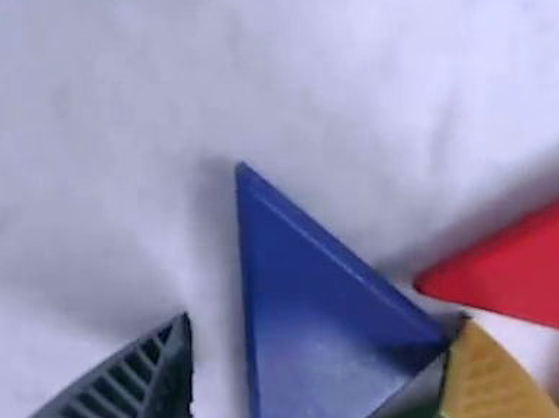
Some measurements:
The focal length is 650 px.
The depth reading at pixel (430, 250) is 111 mm.
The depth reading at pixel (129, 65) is 95 mm.
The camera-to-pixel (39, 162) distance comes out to 100 mm.
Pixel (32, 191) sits 102 mm from the camera.
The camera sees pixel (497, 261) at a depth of 106 mm.
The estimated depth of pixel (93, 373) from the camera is 101 mm.
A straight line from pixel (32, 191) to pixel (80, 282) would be 18 mm long.
